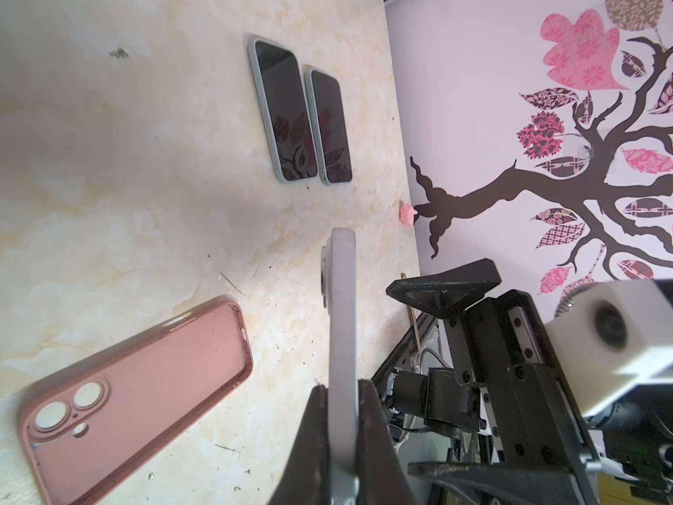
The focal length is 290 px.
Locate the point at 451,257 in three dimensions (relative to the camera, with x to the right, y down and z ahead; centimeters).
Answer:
(29.2, 0.9, 73.9)

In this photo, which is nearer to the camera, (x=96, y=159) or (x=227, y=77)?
(x=96, y=159)

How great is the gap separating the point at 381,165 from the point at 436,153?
0.21 metres

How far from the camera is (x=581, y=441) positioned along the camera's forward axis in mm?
164

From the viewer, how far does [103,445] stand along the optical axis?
0.658 feet

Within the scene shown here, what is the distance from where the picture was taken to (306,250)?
37.7cm

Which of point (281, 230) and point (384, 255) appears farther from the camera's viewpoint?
point (384, 255)

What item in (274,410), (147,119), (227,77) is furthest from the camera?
(274,410)

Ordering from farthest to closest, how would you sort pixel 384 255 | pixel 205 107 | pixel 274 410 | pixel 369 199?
pixel 384 255 → pixel 369 199 → pixel 274 410 → pixel 205 107

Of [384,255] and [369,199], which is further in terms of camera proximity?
[384,255]

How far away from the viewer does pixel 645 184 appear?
517 mm

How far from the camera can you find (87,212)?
195 mm

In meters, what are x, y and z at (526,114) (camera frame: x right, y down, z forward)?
(0.396, -0.269, 0.589)

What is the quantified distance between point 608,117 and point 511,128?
0.511 ft

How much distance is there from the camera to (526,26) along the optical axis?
557mm

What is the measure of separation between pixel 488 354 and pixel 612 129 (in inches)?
22.81

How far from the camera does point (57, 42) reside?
183 millimetres

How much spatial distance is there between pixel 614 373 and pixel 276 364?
28.0cm

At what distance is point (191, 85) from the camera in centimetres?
25.5

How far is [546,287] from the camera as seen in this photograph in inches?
25.19

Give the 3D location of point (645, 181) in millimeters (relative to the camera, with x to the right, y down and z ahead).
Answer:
(563, -121, 517)

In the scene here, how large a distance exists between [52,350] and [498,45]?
0.80 meters

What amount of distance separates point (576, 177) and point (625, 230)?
0.12m
